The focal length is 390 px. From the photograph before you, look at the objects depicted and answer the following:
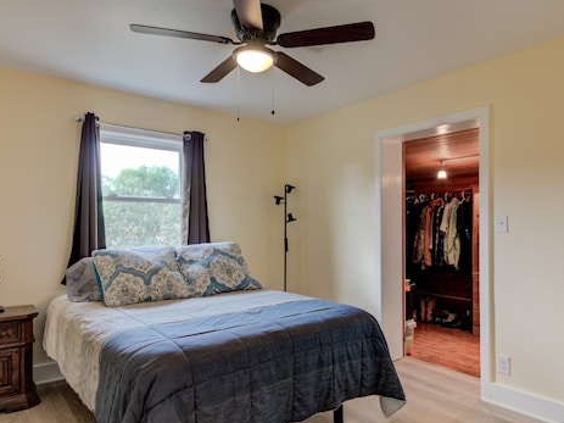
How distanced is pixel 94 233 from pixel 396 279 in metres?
2.78

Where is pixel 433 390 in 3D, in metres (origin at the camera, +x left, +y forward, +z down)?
(-1.18, 3.03, 1.40)

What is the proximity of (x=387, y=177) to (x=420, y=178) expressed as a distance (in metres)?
2.35

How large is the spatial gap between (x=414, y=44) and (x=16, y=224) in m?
3.23

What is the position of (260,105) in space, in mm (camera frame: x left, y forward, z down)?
(221, 3984, -1061)

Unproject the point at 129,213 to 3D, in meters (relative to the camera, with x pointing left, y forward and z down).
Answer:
(1.42, 3.66, 0.02)

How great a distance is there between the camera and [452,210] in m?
5.02

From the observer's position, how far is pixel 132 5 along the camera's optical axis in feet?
7.15

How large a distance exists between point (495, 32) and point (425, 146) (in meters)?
1.79

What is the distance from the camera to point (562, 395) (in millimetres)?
2507

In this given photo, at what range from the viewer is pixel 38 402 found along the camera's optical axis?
2747 millimetres

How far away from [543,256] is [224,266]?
2.33m

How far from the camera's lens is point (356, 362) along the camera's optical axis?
2292 mm

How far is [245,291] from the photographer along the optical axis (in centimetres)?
322

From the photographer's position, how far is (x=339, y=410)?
2401 mm

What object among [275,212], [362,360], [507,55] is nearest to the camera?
[362,360]

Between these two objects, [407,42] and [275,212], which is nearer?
[407,42]

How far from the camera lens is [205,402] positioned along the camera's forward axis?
1.70 meters

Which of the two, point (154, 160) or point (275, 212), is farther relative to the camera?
point (275, 212)

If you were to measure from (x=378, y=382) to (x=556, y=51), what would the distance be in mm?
2392

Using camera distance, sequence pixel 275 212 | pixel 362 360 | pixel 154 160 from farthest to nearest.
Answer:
pixel 275 212
pixel 154 160
pixel 362 360

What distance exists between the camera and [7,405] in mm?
2623

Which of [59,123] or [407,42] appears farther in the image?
[59,123]
